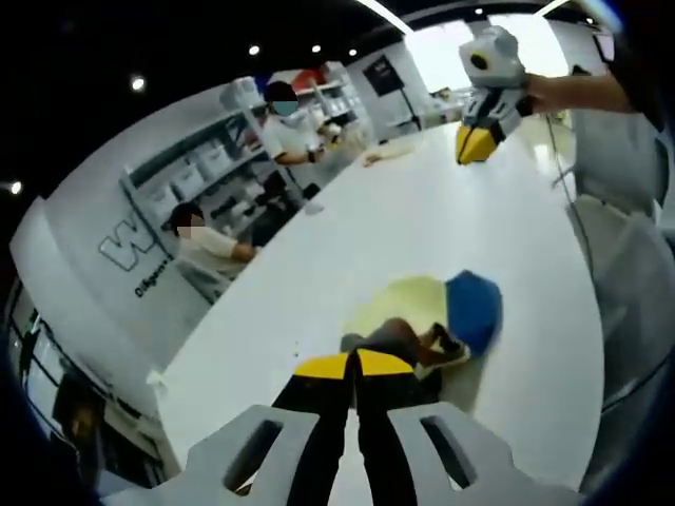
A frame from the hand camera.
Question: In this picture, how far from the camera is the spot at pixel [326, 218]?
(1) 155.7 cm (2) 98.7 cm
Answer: (2) 98.7 cm

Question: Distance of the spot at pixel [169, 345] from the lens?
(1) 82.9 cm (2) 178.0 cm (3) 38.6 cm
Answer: (2) 178.0 cm

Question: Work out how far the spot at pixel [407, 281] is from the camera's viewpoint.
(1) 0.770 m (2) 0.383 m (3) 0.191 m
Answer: (2) 0.383 m

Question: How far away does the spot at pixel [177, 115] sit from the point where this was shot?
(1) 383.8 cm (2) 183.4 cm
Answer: (2) 183.4 cm

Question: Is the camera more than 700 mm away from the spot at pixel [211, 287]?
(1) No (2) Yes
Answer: (2) Yes

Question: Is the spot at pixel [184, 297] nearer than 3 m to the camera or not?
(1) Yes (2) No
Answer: (1) Yes

